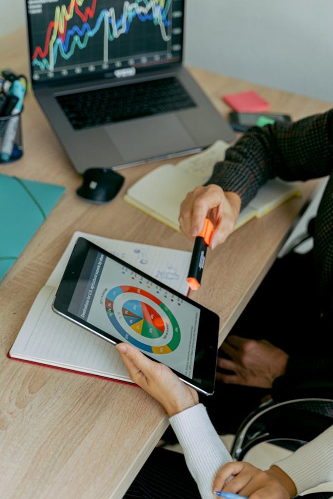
The tablet seen at 139,314: how long in inches? Around 8 inches, longest side.
Tell me the actual length of the yellow notepad seen at 192,174. Answer in inches. About 10 inches, I think.
How far is the yellow notepad seen at 192,174 from where the picture was taken in inches? 48 inches from the camera.
